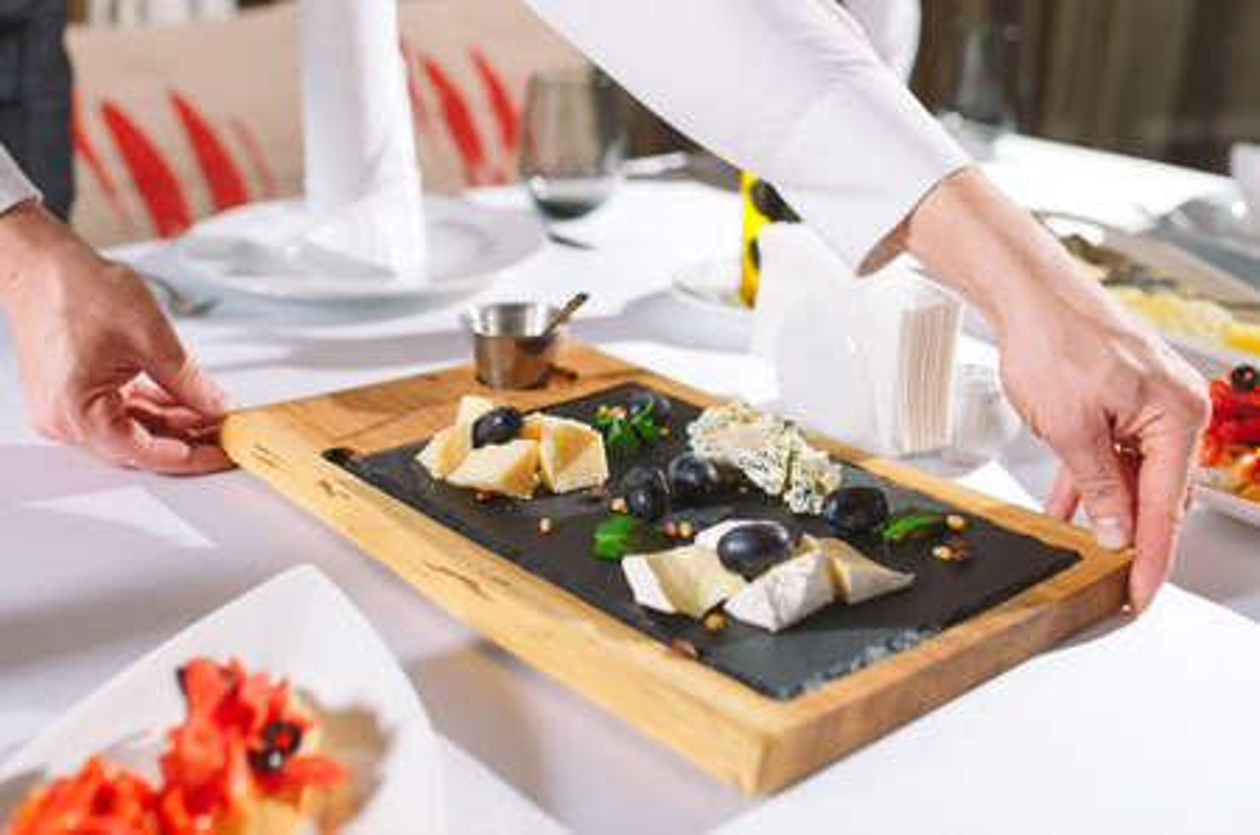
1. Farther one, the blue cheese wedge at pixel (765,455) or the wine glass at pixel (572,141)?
the wine glass
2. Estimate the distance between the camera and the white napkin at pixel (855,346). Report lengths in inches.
42.3 inches
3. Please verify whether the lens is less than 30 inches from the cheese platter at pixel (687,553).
no
